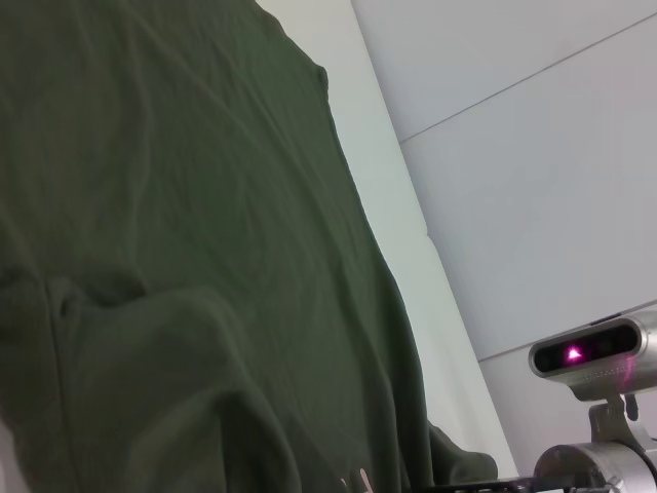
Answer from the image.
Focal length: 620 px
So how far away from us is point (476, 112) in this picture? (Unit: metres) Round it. 0.99 m
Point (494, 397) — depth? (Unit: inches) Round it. 36 in
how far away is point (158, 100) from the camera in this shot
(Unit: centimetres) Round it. 38 cm
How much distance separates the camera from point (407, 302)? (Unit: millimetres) 703 mm
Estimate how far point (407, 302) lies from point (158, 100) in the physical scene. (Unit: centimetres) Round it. 41 cm
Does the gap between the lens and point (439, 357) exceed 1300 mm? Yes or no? no
